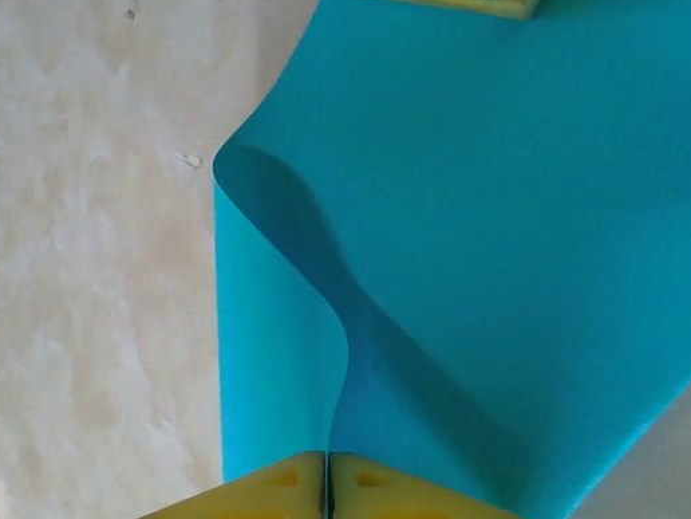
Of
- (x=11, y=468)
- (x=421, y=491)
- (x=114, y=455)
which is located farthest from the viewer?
(x=11, y=468)

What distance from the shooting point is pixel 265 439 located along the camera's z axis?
0.106 meters

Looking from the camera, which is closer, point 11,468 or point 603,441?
point 603,441

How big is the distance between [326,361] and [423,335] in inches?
0.81

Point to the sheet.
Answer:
(540, 220)

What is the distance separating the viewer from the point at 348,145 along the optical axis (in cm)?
10.7

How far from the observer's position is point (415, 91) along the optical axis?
0.327 feet

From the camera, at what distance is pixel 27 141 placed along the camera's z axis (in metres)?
0.179

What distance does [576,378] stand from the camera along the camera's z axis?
7.9 cm

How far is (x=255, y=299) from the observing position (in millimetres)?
113

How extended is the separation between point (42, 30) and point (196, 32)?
0.264 feet

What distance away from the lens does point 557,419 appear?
8.0 cm

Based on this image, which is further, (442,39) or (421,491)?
(442,39)

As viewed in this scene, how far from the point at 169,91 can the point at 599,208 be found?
113mm

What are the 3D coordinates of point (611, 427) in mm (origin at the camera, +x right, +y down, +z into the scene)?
(39, 25, 77)

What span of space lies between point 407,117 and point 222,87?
56 millimetres

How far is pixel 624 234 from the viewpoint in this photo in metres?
0.078

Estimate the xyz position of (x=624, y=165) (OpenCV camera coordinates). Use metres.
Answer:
(0.041, -0.014, 0.079)
